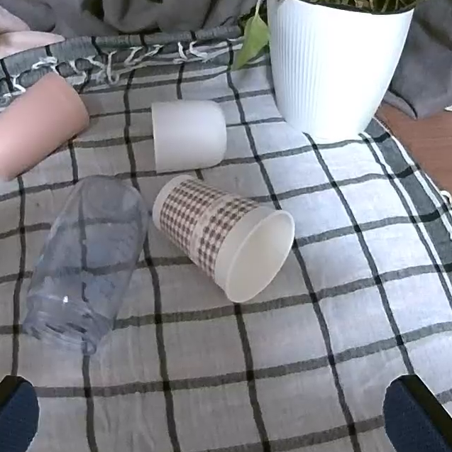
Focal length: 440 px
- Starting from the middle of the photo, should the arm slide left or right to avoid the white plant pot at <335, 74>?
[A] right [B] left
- [B]
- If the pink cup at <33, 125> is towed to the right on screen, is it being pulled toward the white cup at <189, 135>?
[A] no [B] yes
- [B]
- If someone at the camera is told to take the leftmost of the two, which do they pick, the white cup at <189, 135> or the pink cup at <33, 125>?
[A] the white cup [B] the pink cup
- [B]
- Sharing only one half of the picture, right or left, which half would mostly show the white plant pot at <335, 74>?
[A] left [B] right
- [B]
